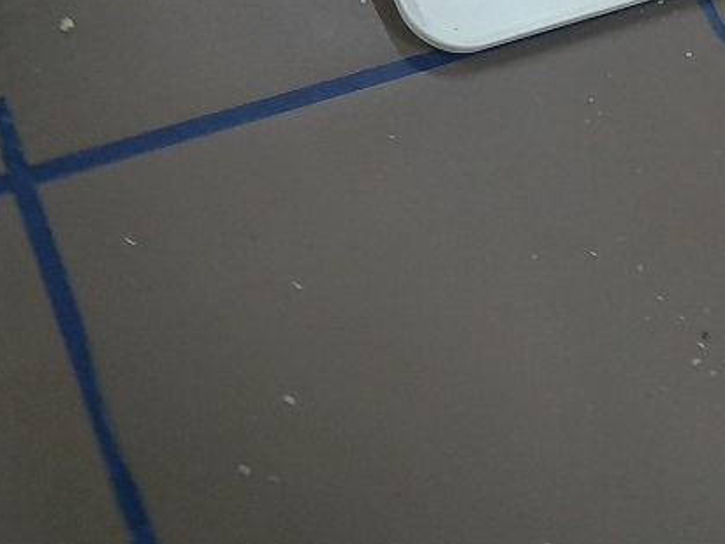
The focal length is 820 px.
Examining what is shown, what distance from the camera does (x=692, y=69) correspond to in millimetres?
470

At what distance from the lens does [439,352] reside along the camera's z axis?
39.2 centimetres

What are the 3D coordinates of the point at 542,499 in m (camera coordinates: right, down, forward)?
(0.085, 0.107, 0.388)

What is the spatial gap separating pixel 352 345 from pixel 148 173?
0.122 meters

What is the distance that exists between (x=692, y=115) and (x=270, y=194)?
25.2cm

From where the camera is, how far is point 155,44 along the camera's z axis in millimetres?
394

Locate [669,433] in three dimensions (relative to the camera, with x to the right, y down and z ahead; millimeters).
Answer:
(156, 82, 411)

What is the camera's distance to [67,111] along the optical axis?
37.6 cm

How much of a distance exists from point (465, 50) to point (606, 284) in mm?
145

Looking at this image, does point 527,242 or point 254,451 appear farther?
point 527,242

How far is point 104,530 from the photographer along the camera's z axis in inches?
13.44

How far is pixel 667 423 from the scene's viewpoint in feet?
1.353

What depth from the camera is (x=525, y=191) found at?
42.3 centimetres

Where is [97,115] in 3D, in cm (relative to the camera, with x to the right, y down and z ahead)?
(-12.1, -7.2, 37.9)

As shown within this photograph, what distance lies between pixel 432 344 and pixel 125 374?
0.138 metres

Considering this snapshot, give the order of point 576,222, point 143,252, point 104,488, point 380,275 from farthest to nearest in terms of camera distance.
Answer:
point 576,222 → point 380,275 → point 143,252 → point 104,488

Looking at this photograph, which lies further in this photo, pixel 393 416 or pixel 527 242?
pixel 527 242

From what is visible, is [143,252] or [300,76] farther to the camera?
[300,76]

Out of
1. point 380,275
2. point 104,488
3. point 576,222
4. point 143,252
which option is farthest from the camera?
point 576,222

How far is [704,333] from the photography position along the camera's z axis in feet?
1.410

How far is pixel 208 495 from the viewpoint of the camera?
0.354m

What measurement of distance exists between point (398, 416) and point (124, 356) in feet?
0.406

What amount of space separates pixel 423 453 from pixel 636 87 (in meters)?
0.241
